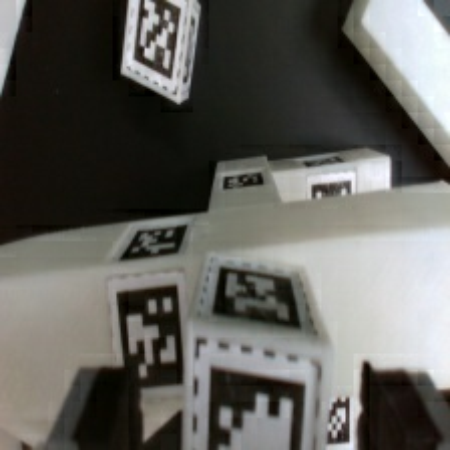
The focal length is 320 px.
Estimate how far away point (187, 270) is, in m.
0.099
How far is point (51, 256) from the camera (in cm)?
11.3
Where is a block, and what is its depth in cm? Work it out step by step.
Pixel: (258, 362)
Opposite edges: (186, 351), (331, 358)
Span in the image = √((331 - 186)² + (358 - 351)²) = 145 px
Actual span ≈ 3.0 cm
Distance from the camera = focal length × actual span / span in the image = 320 × 3.0 / 145 = 6.6 cm
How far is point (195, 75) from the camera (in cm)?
19.0
